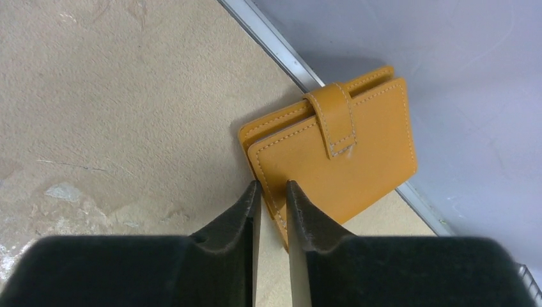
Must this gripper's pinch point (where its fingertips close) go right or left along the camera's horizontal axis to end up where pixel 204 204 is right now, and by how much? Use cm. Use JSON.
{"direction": "left", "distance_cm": 3.6}

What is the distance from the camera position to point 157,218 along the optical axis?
0.134 metres

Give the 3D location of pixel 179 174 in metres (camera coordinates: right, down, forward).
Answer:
(-0.048, 0.008, 0.136)

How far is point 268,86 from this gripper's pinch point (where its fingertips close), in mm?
54

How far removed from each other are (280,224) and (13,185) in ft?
0.387

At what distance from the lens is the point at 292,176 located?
0.147 meters

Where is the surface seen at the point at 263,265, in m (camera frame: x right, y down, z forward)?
(-0.008, 0.064, 0.166)

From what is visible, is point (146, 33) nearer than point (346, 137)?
Yes

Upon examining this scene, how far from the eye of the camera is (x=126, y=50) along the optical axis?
0.390 feet

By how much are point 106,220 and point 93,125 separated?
0.042 m

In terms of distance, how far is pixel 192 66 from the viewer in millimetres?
132

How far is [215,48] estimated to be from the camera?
13.6 centimetres

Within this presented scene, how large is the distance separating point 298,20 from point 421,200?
0.175 meters

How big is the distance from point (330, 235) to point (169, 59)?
0.345ft

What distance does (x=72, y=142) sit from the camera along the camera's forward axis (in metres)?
0.114

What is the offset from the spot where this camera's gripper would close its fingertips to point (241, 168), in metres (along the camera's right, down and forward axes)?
(-0.017, -0.010, 0.001)

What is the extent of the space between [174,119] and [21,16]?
64 millimetres

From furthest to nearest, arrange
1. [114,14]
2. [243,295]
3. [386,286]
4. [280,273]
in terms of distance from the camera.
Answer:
[280,273] → [114,14] → [243,295] → [386,286]

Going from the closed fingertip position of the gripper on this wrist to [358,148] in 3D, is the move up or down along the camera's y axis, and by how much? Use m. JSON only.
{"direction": "up", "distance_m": 0.021}

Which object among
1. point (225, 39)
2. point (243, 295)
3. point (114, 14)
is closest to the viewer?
point (243, 295)

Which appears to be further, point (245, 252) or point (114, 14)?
point (114, 14)

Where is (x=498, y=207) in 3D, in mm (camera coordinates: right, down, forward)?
(169, 37, 208)

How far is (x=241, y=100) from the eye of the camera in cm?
14.6

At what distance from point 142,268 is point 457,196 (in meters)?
0.244

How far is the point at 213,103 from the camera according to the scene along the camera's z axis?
139 millimetres

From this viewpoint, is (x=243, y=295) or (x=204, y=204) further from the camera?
(x=204, y=204)

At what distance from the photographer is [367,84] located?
152mm
